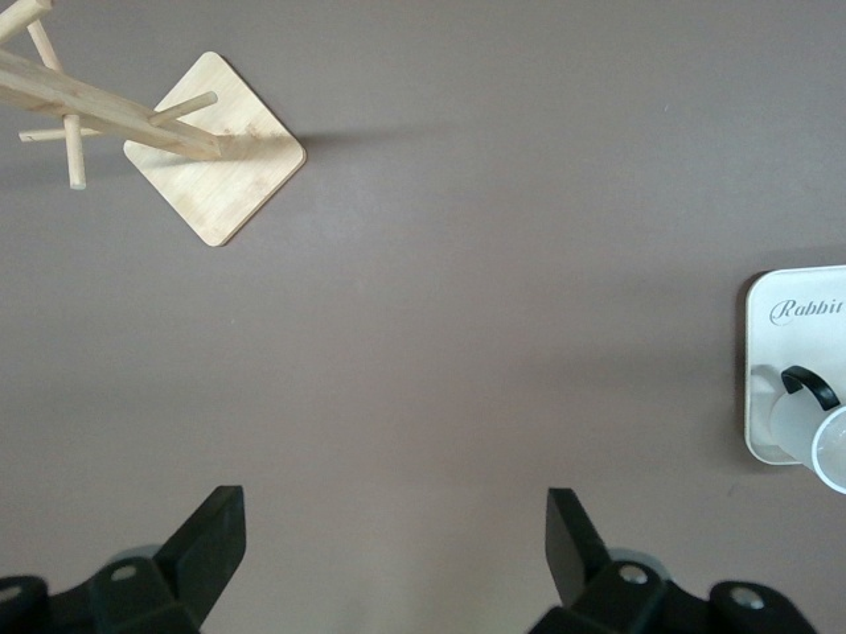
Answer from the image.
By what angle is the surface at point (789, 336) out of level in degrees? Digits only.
2

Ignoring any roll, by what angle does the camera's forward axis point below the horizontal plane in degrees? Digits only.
80

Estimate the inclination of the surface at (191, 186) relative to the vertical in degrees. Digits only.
90

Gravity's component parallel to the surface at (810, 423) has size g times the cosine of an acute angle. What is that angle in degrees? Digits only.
4

